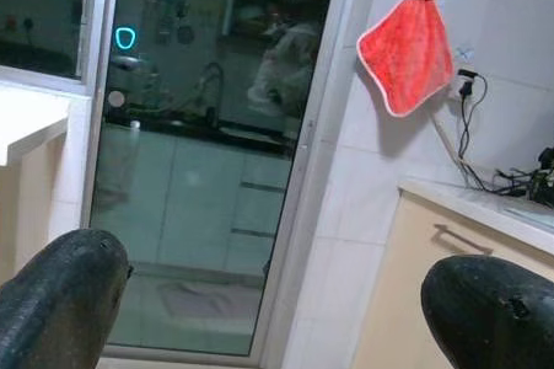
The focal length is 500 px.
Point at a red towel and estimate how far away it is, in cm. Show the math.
Position in the image: (405, 52)
Opposite edges: (367, 69), (443, 28)
Span in the image = √((443 - 367)² + (69 - 28)²) = 86 px
Actual span ≈ 19.9 cm
Distance from the camera = focal length × actual span / span in the image = 500 × 19.9 / 86 = 115.7 cm
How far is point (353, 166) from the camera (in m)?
1.318
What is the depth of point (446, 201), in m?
1.165
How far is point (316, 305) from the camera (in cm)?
141.5
